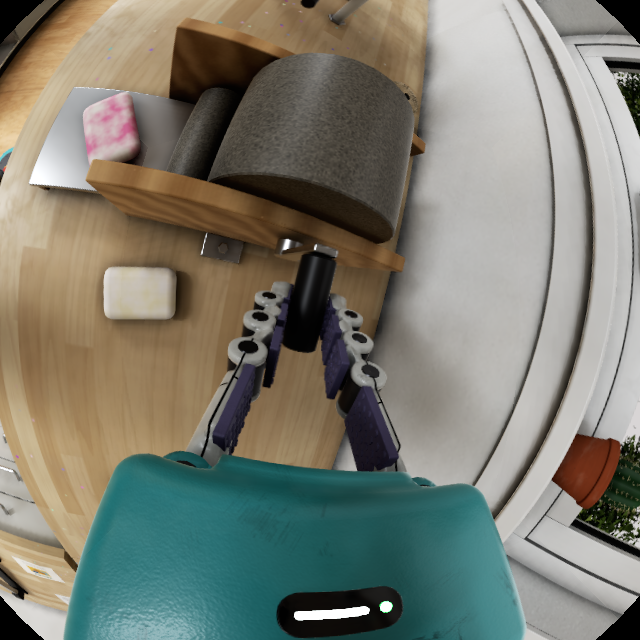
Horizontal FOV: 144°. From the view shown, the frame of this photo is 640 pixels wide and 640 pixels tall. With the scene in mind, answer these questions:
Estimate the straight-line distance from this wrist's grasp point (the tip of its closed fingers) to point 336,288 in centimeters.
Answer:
24.8

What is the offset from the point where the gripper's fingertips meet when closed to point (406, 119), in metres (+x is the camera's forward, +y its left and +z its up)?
(0.003, -0.078, 0.160)

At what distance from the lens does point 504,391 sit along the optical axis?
25.7 cm

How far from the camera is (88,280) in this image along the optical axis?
207mm

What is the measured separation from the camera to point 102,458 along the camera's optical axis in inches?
9.51

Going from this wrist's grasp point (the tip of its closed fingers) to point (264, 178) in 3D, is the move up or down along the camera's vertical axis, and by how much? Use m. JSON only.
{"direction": "up", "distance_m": 0.083}

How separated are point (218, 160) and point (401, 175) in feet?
0.447

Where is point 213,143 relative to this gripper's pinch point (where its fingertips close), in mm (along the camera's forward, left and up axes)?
(31, 90, 161)

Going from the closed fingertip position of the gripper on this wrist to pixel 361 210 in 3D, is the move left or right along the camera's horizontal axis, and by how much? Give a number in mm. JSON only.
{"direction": "right", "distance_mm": 36}

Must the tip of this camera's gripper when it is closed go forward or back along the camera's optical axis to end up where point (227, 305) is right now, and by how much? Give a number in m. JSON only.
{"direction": "forward", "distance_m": 0.160}

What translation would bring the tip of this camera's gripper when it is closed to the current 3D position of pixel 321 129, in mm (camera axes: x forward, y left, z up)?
(-25, -9, 113)

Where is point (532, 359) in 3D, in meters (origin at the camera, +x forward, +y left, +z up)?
(0.232, -0.259, -0.048)

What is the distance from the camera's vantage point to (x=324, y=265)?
13.9 centimetres

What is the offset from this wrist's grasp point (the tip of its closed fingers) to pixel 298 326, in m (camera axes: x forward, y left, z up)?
(-0.007, 0.004, -0.005)

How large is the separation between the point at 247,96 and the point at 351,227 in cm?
14.4

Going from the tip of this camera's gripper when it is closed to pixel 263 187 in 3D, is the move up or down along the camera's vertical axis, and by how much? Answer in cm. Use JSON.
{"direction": "up", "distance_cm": 8.6}

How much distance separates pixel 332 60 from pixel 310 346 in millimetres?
205

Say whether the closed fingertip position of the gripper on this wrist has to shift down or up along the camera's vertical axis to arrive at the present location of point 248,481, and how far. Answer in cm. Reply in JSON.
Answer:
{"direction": "down", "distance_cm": 3.1}

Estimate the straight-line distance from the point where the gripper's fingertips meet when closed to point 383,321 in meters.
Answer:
0.332

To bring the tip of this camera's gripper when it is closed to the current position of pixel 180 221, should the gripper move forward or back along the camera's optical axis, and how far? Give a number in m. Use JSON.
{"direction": "forward", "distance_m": 0.071}
